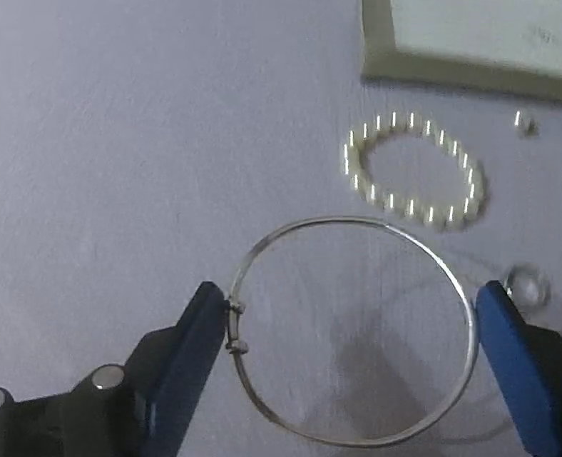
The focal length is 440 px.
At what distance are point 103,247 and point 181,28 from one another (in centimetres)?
17.9

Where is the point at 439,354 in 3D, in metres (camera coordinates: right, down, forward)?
(0.060, 0.051, 0.160)

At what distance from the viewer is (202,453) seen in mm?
144

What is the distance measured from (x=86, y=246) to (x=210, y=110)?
0.333ft

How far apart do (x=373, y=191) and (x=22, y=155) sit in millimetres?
202

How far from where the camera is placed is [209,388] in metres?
0.158

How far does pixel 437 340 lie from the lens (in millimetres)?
163

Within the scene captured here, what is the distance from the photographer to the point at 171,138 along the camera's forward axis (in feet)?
0.748

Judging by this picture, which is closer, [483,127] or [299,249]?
[299,249]

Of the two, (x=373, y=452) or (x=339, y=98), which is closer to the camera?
(x=373, y=452)

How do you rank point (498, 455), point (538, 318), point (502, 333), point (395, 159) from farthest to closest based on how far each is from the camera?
1. point (395, 159)
2. point (538, 318)
3. point (498, 455)
4. point (502, 333)

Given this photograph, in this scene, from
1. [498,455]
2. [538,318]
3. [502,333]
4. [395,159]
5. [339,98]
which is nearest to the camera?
[502,333]

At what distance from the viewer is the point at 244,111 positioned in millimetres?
237

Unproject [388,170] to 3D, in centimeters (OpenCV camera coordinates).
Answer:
(5.3, -2.8, 21.0)

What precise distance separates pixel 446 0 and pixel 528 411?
333 millimetres

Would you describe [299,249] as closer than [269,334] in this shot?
No

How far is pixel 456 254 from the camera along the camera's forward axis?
18.3cm

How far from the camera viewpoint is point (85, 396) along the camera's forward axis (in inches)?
2.78

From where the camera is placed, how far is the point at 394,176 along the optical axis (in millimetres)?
208

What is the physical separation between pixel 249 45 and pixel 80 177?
13.9 cm

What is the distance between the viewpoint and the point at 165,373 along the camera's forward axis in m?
0.079

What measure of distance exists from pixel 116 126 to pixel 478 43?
0.250 meters

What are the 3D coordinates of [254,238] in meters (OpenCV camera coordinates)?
(-0.011, 0.004, 0.193)
